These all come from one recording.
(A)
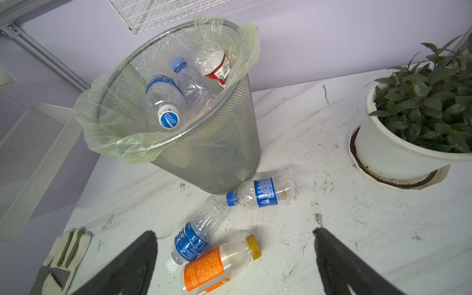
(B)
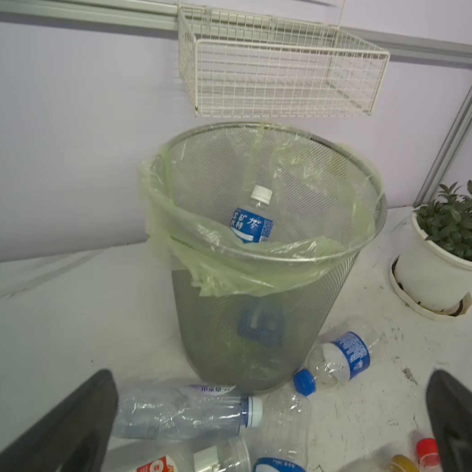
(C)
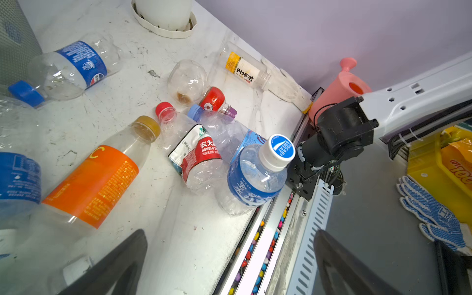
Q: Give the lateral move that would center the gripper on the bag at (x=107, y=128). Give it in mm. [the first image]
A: left 184 mm
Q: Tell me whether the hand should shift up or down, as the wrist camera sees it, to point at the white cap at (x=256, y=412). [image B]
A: down
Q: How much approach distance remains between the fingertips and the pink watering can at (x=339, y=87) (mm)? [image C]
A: 351 mm
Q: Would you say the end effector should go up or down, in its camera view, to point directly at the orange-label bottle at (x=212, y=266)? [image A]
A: down
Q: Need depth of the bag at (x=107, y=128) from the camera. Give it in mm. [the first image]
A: 246 mm
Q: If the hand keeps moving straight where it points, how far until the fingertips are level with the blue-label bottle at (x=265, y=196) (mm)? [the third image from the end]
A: 201 mm
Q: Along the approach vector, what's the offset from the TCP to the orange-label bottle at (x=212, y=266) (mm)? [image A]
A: 119 mm
